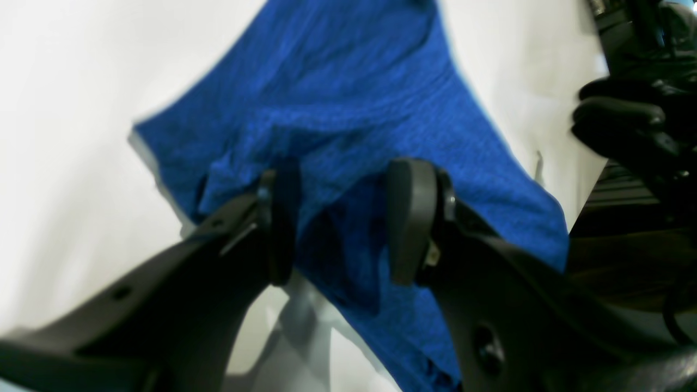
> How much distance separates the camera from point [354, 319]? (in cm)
It's 14.0 cm away.
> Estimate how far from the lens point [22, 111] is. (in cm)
Roughly 8.1 cm from the viewpoint.
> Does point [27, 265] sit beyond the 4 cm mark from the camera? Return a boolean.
true
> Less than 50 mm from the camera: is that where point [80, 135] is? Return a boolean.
false
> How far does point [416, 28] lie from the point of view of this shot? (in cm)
About 18.3 cm from the camera.
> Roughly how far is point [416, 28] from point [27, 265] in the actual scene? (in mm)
Somewhere around 207 mm.
